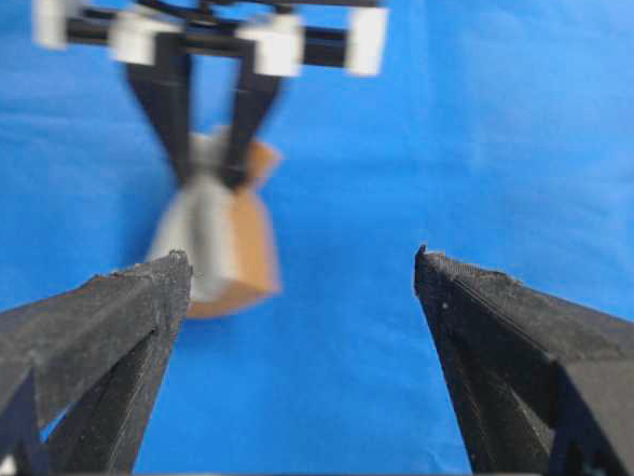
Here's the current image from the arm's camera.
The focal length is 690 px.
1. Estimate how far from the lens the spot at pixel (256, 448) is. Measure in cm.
The spot at pixel (256, 448) sits about 30.2 cm away.
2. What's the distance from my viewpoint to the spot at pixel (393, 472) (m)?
Depth: 0.303 m.
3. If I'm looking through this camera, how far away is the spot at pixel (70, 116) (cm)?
Approximately 38.0 cm.
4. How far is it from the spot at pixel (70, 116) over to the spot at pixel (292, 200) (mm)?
approx 135 mm
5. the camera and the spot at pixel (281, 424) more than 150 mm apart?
Yes.
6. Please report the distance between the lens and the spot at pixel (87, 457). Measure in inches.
Around 4.8 in.
